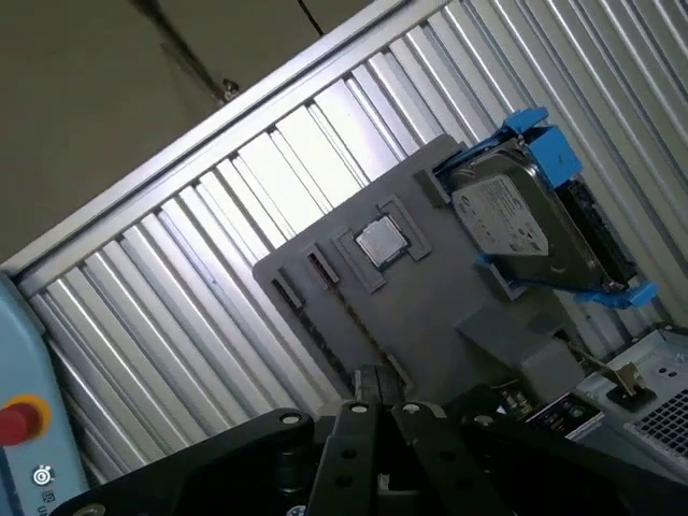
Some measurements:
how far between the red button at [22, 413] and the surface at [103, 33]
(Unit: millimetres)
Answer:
The red button at [22, 413] and the surface at [103, 33] sit about 1097 millimeters from each other.
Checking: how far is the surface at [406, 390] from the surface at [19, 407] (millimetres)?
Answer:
The vector from the surface at [406, 390] to the surface at [19, 407] has a length of 303 millimeters.
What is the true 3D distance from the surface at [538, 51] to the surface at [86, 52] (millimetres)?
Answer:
A string stretched from the surface at [538, 51] to the surface at [86, 52] would measure 1150 millimeters.
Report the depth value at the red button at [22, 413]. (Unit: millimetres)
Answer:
The distance between the camera and the red button at [22, 413] comes out to 317 millimeters.
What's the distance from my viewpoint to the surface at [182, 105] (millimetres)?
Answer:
Along the camera's viewing axis, the surface at [182, 105] is 1099 millimeters out.
